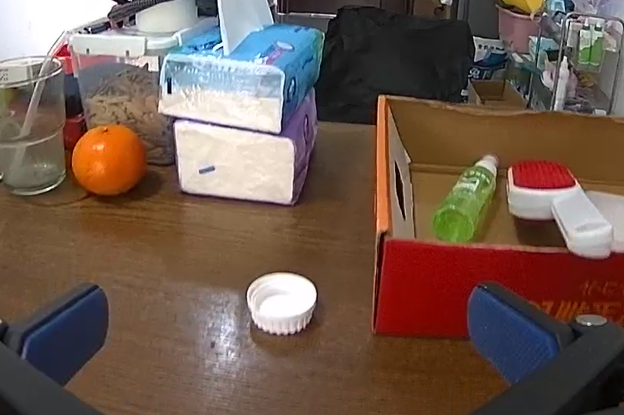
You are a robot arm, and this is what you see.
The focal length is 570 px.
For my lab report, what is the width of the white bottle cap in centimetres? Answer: about 4.2 centimetres
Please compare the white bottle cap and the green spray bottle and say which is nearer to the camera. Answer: the white bottle cap
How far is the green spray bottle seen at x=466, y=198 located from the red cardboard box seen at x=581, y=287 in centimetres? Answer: about 13.5 centimetres
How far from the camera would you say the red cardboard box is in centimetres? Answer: about 28.3 centimetres
